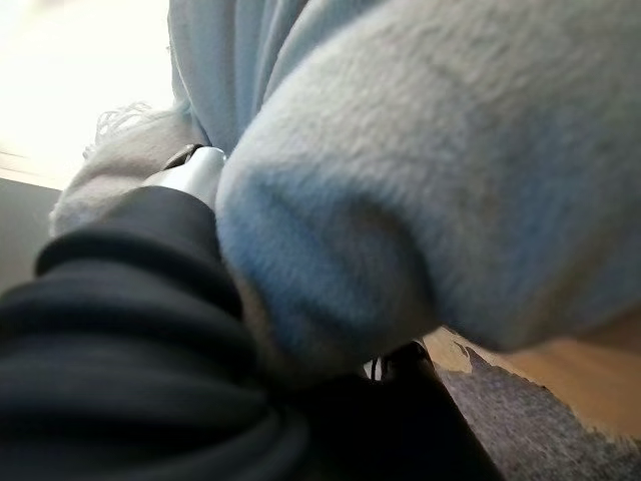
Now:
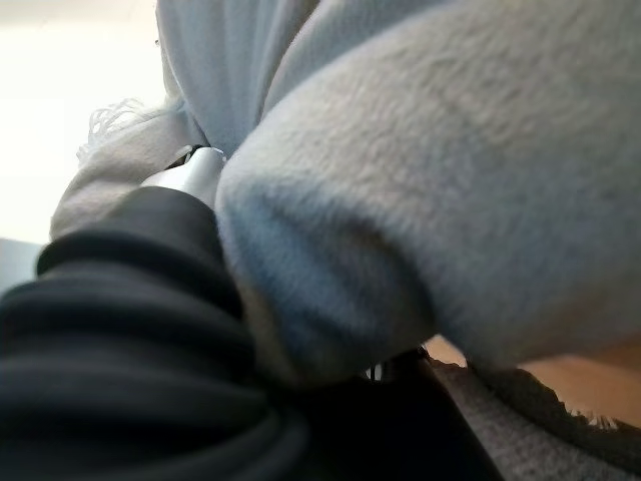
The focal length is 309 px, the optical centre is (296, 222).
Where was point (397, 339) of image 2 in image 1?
on the gripper
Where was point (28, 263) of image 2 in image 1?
hidden
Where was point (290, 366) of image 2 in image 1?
moved
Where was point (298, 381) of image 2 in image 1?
moved
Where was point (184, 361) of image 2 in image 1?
on the gripper
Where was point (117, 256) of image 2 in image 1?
on the gripper
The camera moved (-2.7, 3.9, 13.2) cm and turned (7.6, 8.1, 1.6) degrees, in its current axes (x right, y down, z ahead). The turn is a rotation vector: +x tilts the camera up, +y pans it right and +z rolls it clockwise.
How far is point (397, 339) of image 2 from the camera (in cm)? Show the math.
Same point in image 1: it moves with the camera, so can't triangulate
Depth ≈ 6.2 cm
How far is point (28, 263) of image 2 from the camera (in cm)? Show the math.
Same point in image 1: hidden, so can't triangulate
Depth ≈ 61.2 cm
